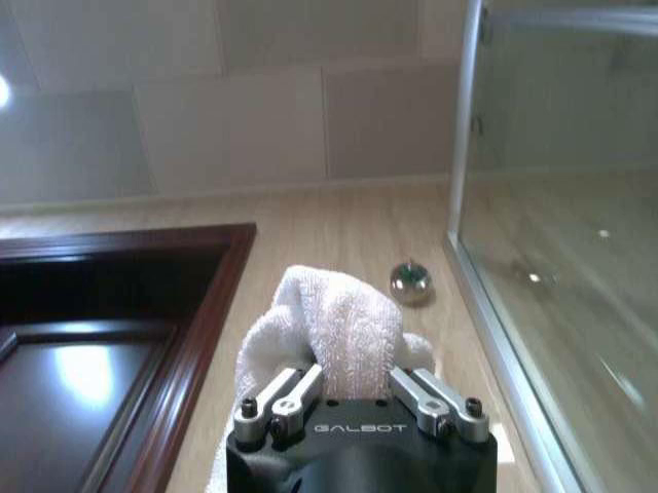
the point at (403,42) camera depth (cm):
101.0
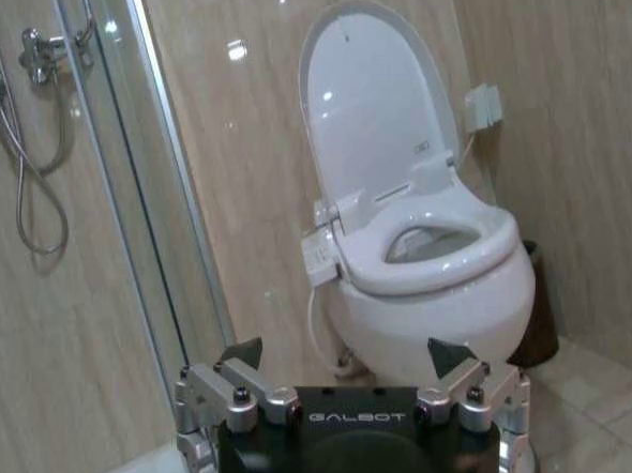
the point at (592,73) camera depth (cm):
79.8
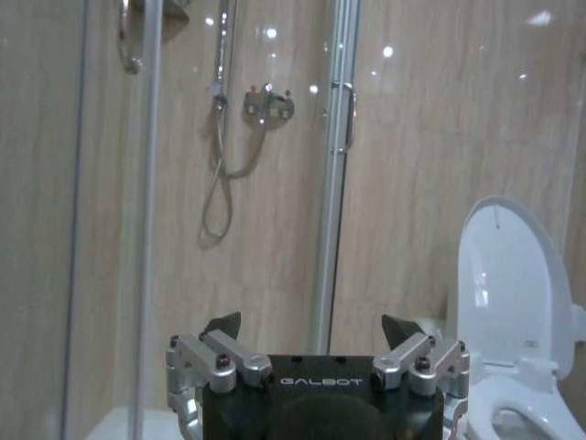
the point at (341,275) camera depth (cm):
126.7
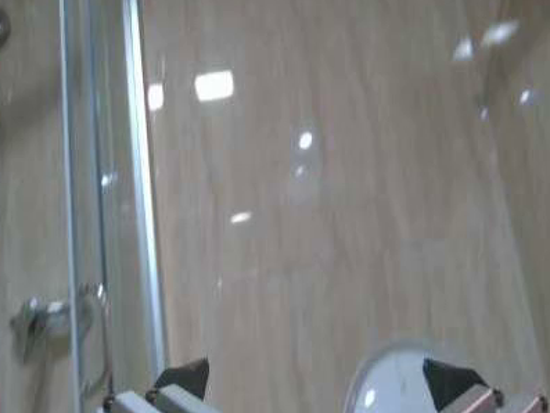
the point at (529,85) camera depth (cm):
121.1
